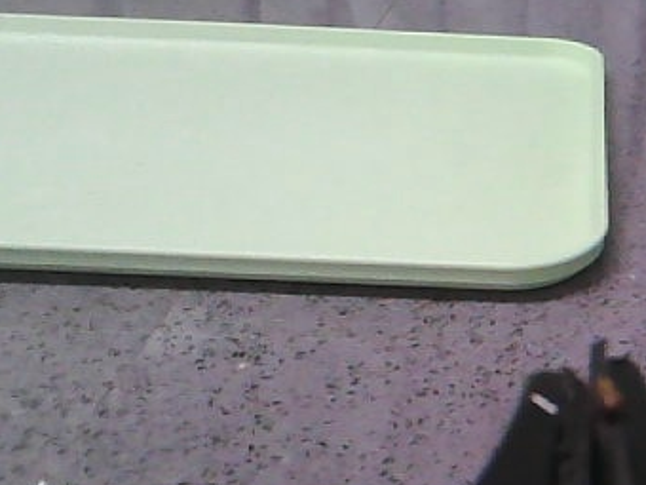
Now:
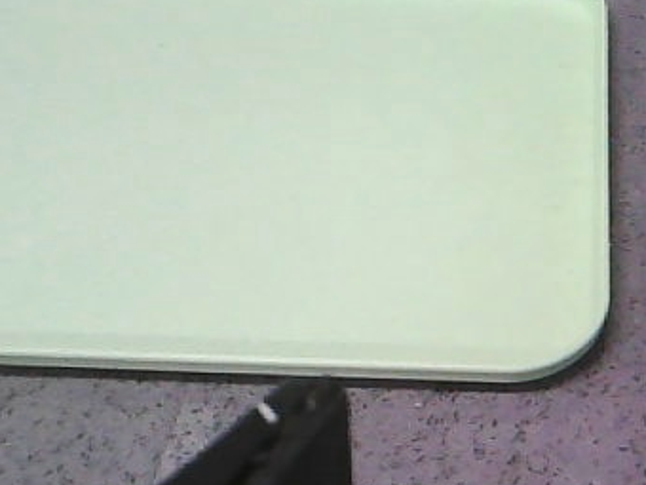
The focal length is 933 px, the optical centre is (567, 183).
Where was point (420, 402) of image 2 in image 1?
[417, 307]
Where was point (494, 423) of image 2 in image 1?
[492, 322]
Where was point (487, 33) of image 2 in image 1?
[491, 80]
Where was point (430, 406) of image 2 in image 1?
[427, 309]
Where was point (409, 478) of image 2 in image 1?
[403, 357]
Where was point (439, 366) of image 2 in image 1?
[438, 266]
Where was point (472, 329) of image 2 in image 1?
[471, 258]
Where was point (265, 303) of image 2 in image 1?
[265, 237]
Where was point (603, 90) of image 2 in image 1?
[600, 109]
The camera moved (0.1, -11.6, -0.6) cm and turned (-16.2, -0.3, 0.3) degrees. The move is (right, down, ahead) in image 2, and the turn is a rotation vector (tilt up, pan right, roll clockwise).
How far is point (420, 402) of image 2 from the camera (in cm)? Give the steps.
Match in image 1: (417, 307)
Lens distortion: small
With the camera's turn undone = (417, 307) rotated by (16.2, 0.3, -0.3) degrees = (422, 42)
Disparity in y = 42 - 402 = -360 px
Pixels from centre = 42 - 183 = -141 px
Depth = (focal length * move down - pixels from centre * move ahead) / disparity = (933 * (-11.6) - (-141) * (-0.6)) / (-360) = (-10822.8 - 84.6) / (-360) = -10907.4 / (-360) = 30.3 cm
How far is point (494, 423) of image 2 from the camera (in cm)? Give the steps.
Match in image 1: (492, 322)
Lens distortion: small
With the camera's turn undone = (492, 322) rotated by (16.2, 0.3, -0.3) degrees = (497, 57)
Disparity in y = 57 - 423 = -366 px
Pixels from centre = 57 - 183 = -126 px
Depth = (focal length * move down - pixels from centre * move ahead) / disparity = (933 * (-11.6) - (-126) * (-0.6)) / (-366) = (-10822.8 - 75.6) / (-366) = -10898.4 / (-366) = 29.8 cm
